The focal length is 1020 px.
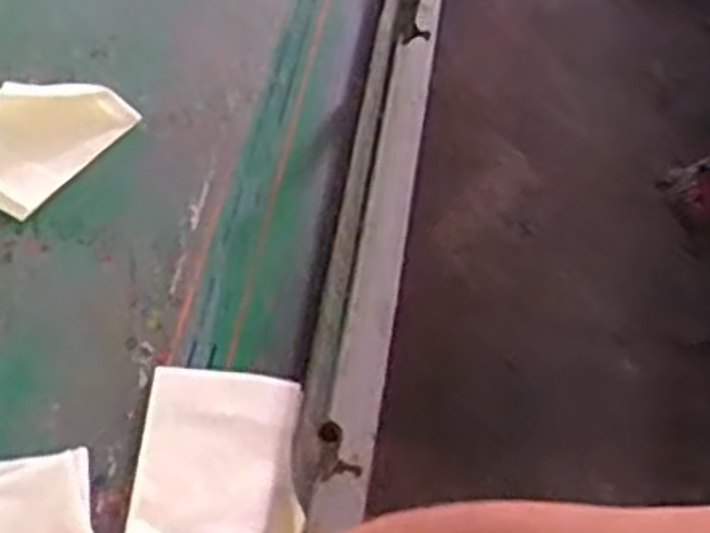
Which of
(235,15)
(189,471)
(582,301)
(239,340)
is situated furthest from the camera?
(582,301)

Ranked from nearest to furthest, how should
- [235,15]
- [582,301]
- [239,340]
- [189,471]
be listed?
[189,471]
[239,340]
[235,15]
[582,301]

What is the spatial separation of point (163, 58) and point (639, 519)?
0.73 metres

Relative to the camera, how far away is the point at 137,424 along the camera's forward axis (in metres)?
0.77

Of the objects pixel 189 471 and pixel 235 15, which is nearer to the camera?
pixel 189 471

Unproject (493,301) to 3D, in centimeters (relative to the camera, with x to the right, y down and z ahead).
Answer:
(26.5, 6.6, 199.0)

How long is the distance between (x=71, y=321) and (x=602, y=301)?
4.462 feet

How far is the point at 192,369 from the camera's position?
797 mm

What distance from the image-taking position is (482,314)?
1.98m

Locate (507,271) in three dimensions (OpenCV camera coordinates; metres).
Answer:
(0.296, 0.008, 2.014)

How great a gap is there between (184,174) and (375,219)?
0.18m

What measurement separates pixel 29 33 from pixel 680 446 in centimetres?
149.1

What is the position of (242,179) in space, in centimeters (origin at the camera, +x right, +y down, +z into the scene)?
(-10.3, -8.0, 92.4)

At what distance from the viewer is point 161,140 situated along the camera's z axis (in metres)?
0.96

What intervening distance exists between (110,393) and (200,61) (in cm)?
41.0

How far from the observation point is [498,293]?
1995 millimetres

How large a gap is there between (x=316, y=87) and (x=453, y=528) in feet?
1.94

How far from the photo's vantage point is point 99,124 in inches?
36.96

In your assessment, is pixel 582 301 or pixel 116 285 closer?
pixel 116 285

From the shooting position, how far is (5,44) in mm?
1039

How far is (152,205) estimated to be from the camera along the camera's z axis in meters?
0.90

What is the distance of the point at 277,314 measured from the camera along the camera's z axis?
0.85 metres
